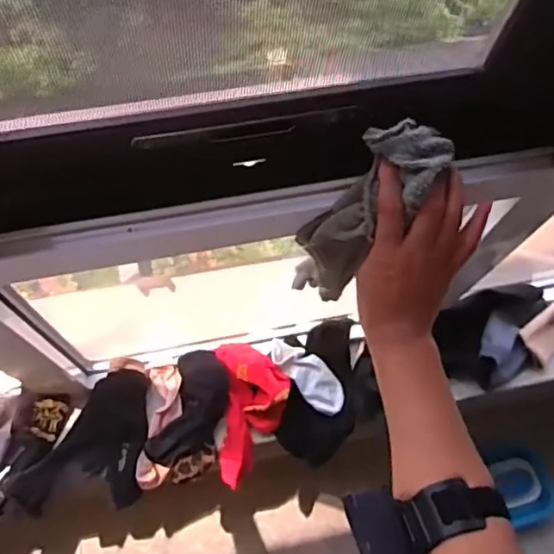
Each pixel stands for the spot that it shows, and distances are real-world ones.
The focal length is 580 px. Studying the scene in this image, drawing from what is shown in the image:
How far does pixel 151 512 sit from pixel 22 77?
104.5cm

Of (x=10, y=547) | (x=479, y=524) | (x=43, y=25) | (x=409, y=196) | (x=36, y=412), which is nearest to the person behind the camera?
(x=479, y=524)

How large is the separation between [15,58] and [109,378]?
0.53 metres

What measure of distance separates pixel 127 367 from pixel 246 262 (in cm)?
29.0

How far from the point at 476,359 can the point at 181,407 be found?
19.59 inches

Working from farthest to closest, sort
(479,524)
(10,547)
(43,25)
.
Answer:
(10,547) > (43,25) > (479,524)

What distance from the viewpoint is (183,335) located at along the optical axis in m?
1.07

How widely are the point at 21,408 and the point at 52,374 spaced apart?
0.07 meters

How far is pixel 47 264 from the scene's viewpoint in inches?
20.79

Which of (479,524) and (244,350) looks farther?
(244,350)

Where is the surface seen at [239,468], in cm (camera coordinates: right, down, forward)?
(-6.3, 30.0, 92.3)

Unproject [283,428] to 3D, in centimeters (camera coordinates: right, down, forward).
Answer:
(0.8, 24.3, 94.3)

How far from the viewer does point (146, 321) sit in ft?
3.46

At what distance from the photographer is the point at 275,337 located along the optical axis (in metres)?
0.97

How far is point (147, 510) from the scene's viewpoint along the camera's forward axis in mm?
1307

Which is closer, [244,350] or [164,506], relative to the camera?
[244,350]

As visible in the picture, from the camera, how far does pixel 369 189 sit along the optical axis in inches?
18.96

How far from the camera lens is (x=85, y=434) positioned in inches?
35.72

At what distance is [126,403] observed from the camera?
0.92m

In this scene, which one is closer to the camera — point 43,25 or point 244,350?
point 43,25

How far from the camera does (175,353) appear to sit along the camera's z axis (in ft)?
3.21

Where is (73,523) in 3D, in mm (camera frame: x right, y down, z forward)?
(-456, 546, 1292)

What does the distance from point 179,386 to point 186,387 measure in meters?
0.01
